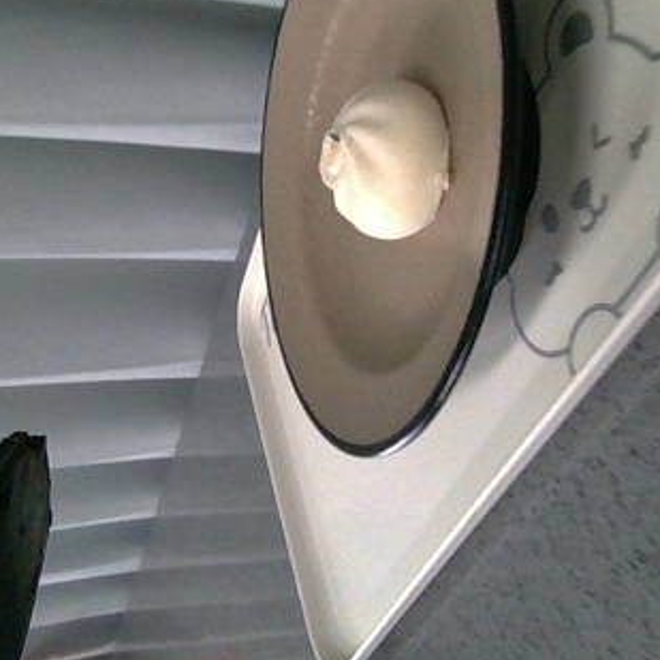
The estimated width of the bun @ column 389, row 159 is 48mm.
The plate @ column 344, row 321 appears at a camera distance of 373mm.
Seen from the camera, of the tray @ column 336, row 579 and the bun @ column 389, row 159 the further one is the tray.
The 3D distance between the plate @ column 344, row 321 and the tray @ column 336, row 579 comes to 164mm.
